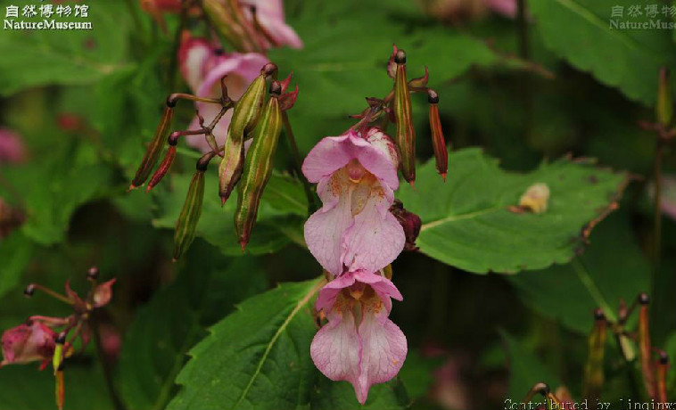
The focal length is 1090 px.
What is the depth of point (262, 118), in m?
0.202
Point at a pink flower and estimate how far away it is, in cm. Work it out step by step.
Location: (354, 201)
Endpoints: (354, 132), (354, 269)
Size in the image = 269 - 132 = 137 px
Actual size ~ 2.6 cm
Distance = focal length * actual size / size in the image = 1090 * 2.6 / 137 = 20.7 cm
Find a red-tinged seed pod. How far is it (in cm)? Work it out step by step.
Location: (258, 167)
Endpoints: (242, 249), (277, 83)
Size in the image = sqrt((277 - 242)**2 + (249 - 83)**2) = 170 px
Actual size ~ 3.1 cm
Distance = focal length * actual size / size in the image = 1090 * 3.1 / 170 = 19.9 cm
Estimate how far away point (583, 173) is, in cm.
27.3
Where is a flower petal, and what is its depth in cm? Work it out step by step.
Location: (378, 348)
Endpoints: (362, 404), (382, 301)
Size in the image = sqrt((382 - 362)**2 + (404 - 301)**2) = 105 px
Actual size ~ 2.0 cm
Distance = focal length * actual size / size in the image = 1090 * 2.0 / 105 = 20.8 cm
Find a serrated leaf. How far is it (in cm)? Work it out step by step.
Location: (490, 219)
Endpoints: (409, 210), (620, 192)
Size in the image = sqrt((620 - 409)**2 + (210 - 192)**2) = 212 px
Actual size ~ 5.0 cm
Distance = focal length * actual size / size in the image = 1090 * 5.0 / 212 = 25.7 cm
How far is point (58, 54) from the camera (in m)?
0.333
